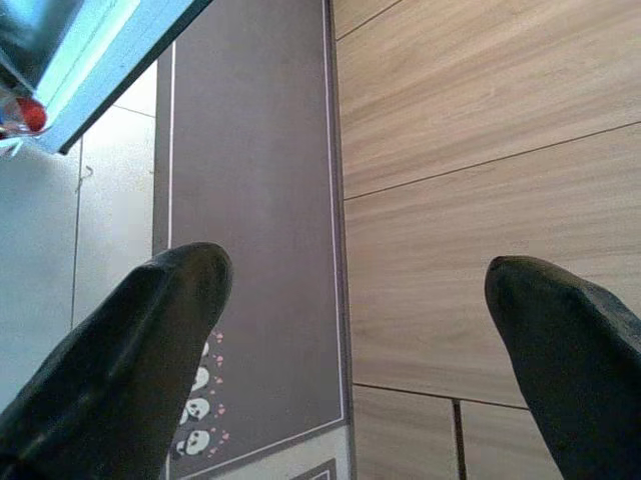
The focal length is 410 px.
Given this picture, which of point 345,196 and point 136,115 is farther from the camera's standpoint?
point 345,196

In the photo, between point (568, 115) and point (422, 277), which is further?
point (422, 277)

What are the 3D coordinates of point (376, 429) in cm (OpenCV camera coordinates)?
(12.3, 43.0, 89.6)

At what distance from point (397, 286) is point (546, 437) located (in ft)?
2.702

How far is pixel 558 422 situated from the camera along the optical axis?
0.074 m

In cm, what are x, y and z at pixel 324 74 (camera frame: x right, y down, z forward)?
(0.8, -41.2, 103.6)

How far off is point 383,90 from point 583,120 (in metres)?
0.437

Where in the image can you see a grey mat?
(250, 200)

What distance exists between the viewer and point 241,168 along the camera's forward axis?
845 mm

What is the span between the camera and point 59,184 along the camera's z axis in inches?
24.31

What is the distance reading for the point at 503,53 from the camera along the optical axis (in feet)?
2.558

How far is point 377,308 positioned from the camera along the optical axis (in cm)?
91.8

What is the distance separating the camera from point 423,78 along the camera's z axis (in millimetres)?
892

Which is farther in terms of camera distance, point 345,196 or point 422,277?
point 345,196

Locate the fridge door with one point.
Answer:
[89,60]

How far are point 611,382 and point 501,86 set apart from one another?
32.83 inches

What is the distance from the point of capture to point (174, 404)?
0.239 ft

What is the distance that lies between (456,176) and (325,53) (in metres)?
0.492

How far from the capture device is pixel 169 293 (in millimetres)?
69
